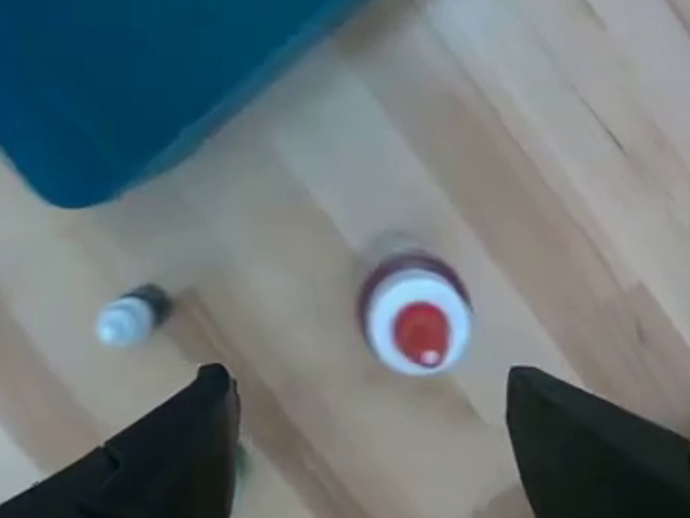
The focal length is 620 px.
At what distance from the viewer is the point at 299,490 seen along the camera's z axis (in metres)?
0.280

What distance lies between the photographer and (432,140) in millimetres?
260

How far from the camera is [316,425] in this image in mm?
276

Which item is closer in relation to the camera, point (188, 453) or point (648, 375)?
point (188, 453)

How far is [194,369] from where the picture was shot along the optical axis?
0.274 meters

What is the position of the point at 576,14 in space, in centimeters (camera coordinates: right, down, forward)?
(9.1, -9.7, 25.3)

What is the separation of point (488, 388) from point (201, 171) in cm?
15.6

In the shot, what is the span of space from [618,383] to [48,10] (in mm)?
288

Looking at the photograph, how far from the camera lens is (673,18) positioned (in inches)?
9.95

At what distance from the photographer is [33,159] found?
0.655ft

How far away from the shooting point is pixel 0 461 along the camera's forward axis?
0.920 ft

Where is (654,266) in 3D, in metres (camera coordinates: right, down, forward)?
(0.129, 0.003, 0.265)

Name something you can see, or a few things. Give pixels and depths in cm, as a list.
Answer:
- red-capped bottle (415, 314): 16.8 cm

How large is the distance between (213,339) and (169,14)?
0.137 m

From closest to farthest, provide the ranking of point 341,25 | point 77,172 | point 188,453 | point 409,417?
point 188,453, point 77,172, point 341,25, point 409,417

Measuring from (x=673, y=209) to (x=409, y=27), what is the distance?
0.131 metres

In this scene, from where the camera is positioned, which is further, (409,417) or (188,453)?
(409,417)

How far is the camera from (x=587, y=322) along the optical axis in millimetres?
269
